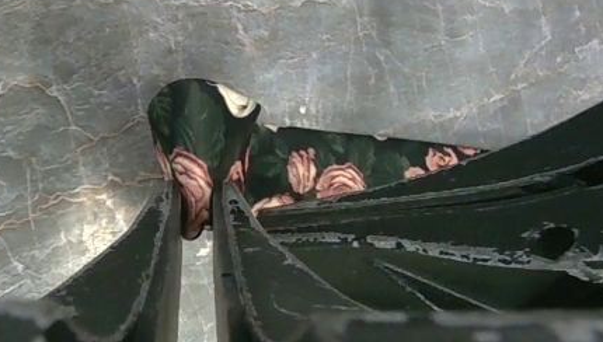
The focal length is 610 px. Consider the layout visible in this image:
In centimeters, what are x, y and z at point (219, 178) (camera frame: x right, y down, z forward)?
(-1.9, 0.2, 13.7)

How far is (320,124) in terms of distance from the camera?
0.234 m

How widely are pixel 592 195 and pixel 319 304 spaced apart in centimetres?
8.0

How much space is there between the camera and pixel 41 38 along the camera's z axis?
0.555 ft

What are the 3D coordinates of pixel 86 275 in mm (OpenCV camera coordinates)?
(-32, 16, 88)

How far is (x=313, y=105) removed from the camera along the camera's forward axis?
0.757ft

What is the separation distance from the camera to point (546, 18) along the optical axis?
0.307m

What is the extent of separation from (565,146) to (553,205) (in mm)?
16

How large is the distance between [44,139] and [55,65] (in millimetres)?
23

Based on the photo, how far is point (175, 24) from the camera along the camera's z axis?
0.194 metres

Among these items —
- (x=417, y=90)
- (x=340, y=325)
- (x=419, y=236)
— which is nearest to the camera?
(x=340, y=325)

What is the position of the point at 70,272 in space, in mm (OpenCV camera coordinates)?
(-72, 32, 183)

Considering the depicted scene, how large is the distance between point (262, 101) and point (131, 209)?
61 millimetres

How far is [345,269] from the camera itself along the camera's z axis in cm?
16.4

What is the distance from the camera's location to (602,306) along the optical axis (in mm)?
140

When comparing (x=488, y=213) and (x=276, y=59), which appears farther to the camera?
(x=276, y=59)

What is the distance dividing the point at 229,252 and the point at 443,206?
0.236 ft

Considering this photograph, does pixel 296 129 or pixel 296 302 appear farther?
pixel 296 129

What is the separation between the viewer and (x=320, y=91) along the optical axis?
0.232 m

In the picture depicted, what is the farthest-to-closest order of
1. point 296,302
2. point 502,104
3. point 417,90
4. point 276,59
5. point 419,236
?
1. point 502,104
2. point 417,90
3. point 276,59
4. point 419,236
5. point 296,302

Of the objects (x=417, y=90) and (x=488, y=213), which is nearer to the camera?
(x=488, y=213)

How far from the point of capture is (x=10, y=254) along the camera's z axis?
0.171m

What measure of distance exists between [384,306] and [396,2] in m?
0.134
